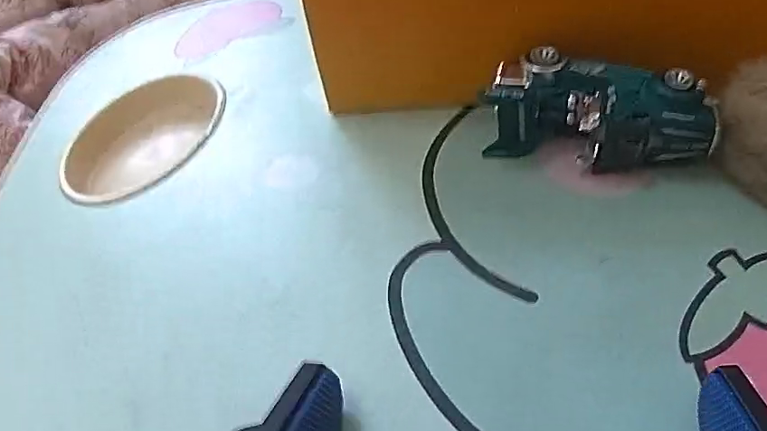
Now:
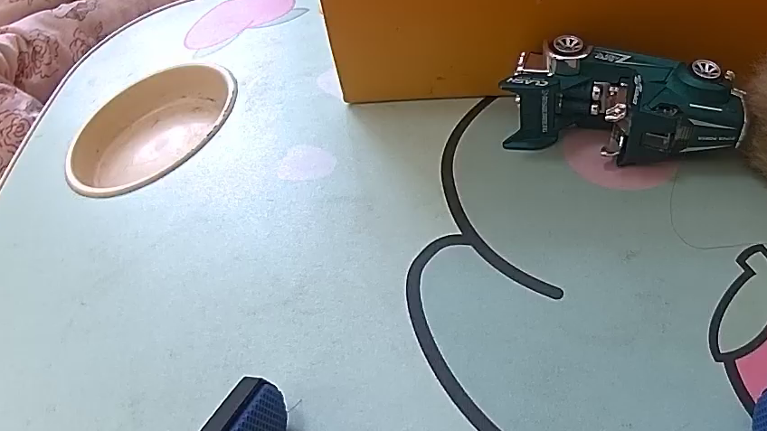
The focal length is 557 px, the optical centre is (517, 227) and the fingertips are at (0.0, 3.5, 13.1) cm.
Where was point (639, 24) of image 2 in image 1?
[615, 35]
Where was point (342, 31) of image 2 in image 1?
[326, 43]
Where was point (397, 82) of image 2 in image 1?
[379, 93]
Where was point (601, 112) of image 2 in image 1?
[576, 122]
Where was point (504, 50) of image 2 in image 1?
[482, 61]
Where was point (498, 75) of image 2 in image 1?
[477, 86]
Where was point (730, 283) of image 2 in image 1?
[701, 286]
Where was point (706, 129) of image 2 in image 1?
[678, 138]
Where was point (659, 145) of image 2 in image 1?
[633, 153]
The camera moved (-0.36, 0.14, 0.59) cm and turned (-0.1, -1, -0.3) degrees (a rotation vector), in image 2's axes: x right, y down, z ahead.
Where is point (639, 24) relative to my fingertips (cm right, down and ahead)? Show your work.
In image 1: (615, 35)
Lens distortion: too large to triangulate
Estimated depth ~ 16.0 cm
Right of the camera ~ 3.8 cm
Down from the camera ~ -6.2 cm
From the fingertips = (right, down, depth) - fingertips = (3.8, -6.2, 16.0) - (0.0, 3.5, 13.1) = (3.8, -9.7, 2.9) cm
Would the fingertips close on that exact spot? no
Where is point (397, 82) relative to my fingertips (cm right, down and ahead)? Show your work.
In image 1: (379, 93)
Lens distortion: too large to triangulate
Estimated depth ~ 17.7 cm
Right of the camera ~ -4.0 cm
Down from the camera ~ -4.8 cm
From the fingertips = (right, down, depth) - fingertips = (-4.0, -4.8, 17.7) - (0.0, 3.5, 13.1) = (-4.0, -8.3, 4.6) cm
Would the fingertips close on that exact spot? no
